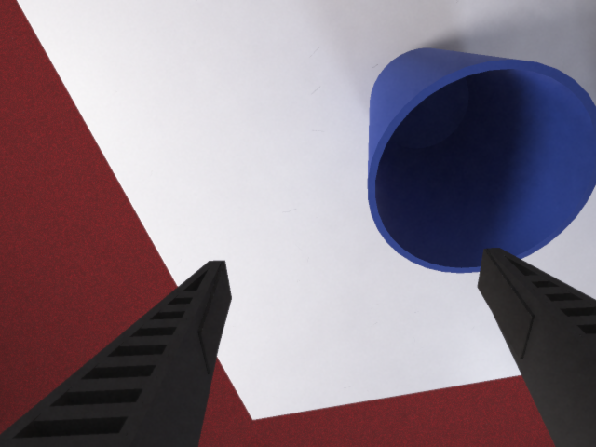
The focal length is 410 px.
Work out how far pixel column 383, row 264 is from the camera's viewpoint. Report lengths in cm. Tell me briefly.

31.5 cm.

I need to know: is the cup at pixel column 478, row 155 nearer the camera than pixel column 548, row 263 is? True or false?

True.

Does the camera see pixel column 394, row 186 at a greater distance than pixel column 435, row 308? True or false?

False.

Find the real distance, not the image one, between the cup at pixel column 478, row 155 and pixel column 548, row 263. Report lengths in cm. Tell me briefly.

~14.5 cm

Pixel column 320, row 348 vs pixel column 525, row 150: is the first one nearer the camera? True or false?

False.

